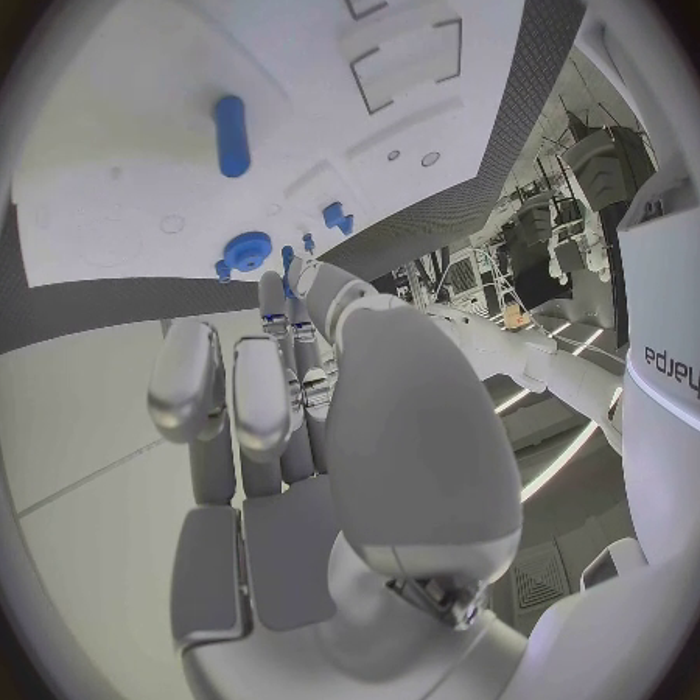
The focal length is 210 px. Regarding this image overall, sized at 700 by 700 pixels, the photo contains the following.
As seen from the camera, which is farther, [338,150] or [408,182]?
[408,182]

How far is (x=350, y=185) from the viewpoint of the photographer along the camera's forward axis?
0.194 m

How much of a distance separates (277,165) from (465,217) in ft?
1.367

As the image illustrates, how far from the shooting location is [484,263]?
2494 mm

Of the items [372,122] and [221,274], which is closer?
[372,122]

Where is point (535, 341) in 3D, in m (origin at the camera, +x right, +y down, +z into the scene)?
(0.398, -0.013, 0.347)

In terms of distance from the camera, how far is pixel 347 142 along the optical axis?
13.7 centimetres

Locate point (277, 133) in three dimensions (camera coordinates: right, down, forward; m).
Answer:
(-0.048, -0.115, 0.106)

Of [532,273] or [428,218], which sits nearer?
[428,218]

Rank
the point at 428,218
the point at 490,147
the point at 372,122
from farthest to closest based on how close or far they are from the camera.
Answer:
1. the point at 428,218
2. the point at 490,147
3. the point at 372,122

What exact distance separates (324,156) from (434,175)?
5.84 inches

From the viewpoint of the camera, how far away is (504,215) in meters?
1.676

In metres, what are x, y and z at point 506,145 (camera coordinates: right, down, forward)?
(0.199, -0.208, 0.173)

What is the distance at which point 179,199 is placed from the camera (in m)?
0.112

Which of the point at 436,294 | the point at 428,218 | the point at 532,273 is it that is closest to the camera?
the point at 428,218

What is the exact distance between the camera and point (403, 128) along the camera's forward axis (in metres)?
0.134

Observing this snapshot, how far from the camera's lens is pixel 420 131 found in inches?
5.52

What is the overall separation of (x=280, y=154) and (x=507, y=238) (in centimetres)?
268.9

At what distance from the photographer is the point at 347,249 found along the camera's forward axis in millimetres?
363

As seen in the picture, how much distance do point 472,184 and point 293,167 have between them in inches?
11.07

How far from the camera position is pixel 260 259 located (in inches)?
9.16

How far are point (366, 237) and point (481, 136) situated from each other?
22.1cm
